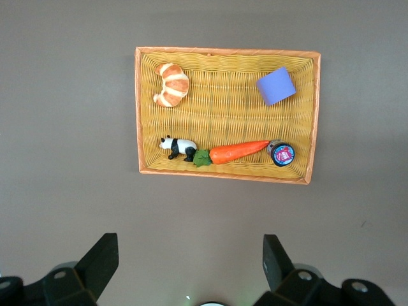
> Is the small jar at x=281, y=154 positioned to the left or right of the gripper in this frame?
Going by the photo, right.
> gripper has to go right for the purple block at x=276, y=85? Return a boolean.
true
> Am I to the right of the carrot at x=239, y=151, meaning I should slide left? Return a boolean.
false
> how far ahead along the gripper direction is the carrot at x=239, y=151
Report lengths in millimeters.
430 mm or so.
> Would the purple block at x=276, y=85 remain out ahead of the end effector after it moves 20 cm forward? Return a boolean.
true
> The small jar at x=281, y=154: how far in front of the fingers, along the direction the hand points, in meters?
It's 0.361 m.
